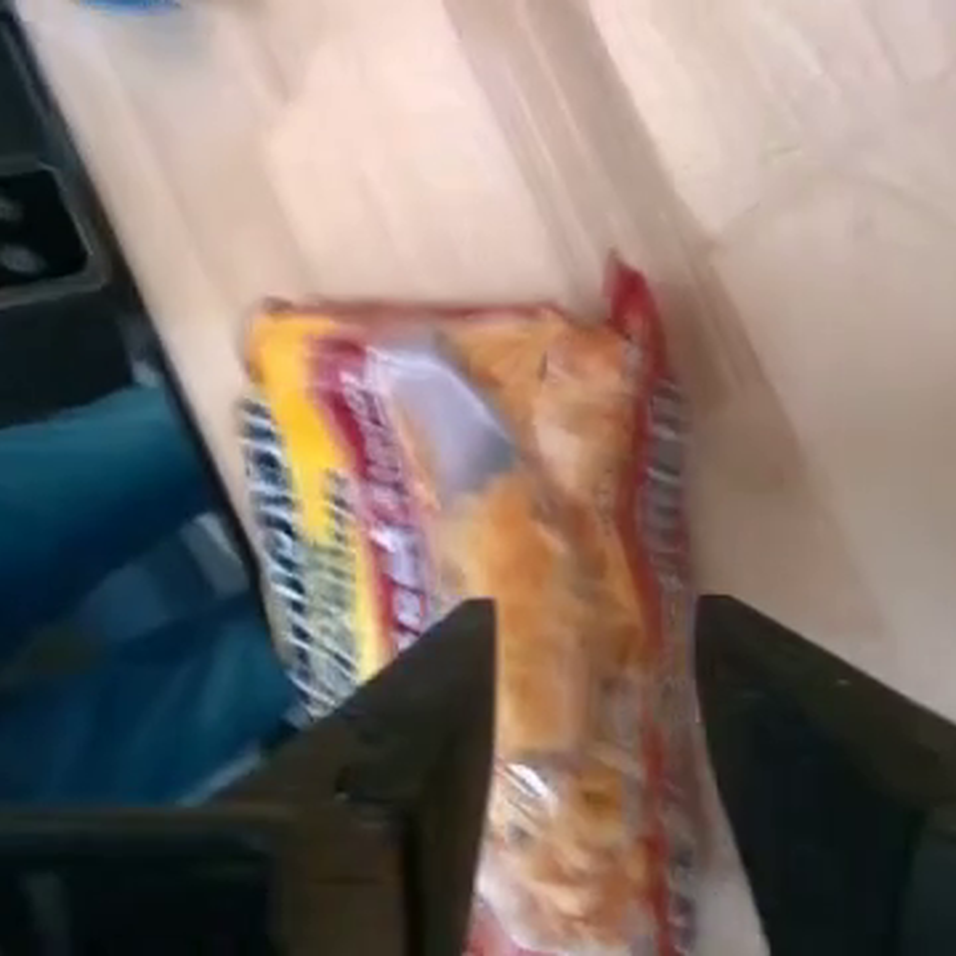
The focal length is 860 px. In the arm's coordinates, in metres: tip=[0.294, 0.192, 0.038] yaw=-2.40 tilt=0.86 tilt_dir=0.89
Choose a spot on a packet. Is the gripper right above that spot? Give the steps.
Packet: at (460, 434)
Going straight down, the gripper lands at: (659, 590)
Error right in the picture ≈ -0.029 m
Error up in the picture ≈ 0.017 m
Picture right, in the arm's axes = (cos(yaw), sin(yaw)) = (cos(-2.40), sin(-2.40)) = (-0.737, -0.675)
Picture up, in the arm's axes = (-sin(yaw), cos(yaw)) = (0.675, -0.737)
Move = error right × picture right + error up × picture up = -0.029 × (-0.737, -0.675) + 0.017 × (0.675, -0.737) = (0.033, 0.007) m
Target = tip + move = (0.294, 0.192) + (0.033, 0.007) = (0.327, 0.199) m
Length of the move = √(0.033² + 0.007²) = 0.034 m
Lined up (within 0.02 m)? 0.034 ≥ 0.02, so no
